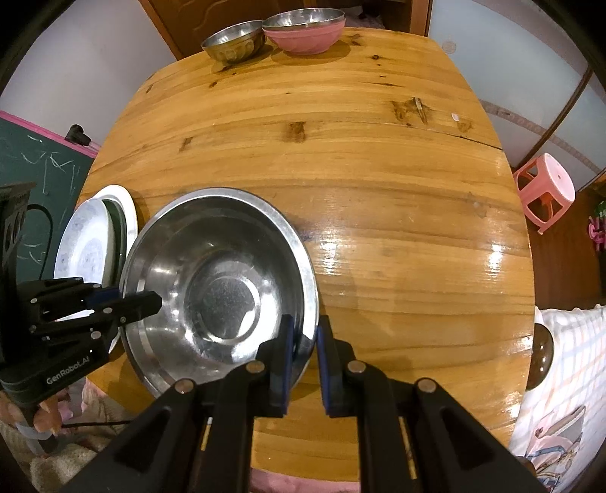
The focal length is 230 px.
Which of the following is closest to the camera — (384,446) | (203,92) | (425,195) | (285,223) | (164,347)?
(384,446)

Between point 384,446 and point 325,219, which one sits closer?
point 384,446

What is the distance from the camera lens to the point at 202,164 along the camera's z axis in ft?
0.70

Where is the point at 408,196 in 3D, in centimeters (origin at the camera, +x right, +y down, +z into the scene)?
(8.5, -5.3, 17.1)

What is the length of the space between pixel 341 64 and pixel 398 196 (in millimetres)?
225

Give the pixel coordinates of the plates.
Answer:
[91,239]

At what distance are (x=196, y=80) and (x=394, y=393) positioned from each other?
0.46m

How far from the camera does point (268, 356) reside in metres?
0.09

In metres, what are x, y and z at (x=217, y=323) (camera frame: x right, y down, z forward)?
(-0.065, 0.047, 0.163)

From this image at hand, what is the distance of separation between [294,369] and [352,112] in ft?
0.77

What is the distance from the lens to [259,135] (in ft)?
0.69

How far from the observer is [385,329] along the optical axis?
0.15m

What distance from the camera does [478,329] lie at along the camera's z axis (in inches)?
5.45

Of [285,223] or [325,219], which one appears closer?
[285,223]

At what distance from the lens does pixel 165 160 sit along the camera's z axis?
0.23 meters

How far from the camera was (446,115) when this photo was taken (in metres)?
0.19

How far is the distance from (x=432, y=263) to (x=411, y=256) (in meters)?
0.02

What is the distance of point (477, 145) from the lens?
17.2cm
